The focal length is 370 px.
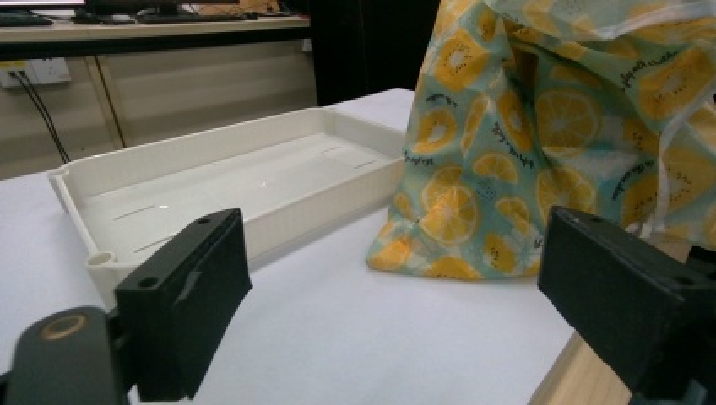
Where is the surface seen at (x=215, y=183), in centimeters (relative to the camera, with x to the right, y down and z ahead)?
(-15.3, -2.1, 39.0)

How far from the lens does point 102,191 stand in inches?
14.42

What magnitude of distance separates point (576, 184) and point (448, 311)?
0.122 metres

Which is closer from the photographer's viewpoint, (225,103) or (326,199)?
(326,199)

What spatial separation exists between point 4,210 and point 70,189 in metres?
0.074

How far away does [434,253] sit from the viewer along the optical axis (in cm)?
26.3

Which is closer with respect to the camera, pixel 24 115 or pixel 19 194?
pixel 19 194

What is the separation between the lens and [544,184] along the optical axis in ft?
0.841

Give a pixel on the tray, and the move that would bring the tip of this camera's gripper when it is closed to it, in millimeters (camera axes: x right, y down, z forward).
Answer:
(245, 181), offset (-130, -30, 279)

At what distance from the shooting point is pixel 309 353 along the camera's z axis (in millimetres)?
212

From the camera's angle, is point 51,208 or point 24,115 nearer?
point 51,208

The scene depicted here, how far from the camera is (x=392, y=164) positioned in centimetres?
34.6

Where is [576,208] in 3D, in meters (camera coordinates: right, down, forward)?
(0.151, 0.004, 0.252)

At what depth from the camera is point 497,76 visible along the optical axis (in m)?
0.255

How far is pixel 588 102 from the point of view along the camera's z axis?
237 millimetres

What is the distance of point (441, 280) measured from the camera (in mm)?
261

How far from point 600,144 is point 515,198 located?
0.211ft

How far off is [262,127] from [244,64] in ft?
4.530
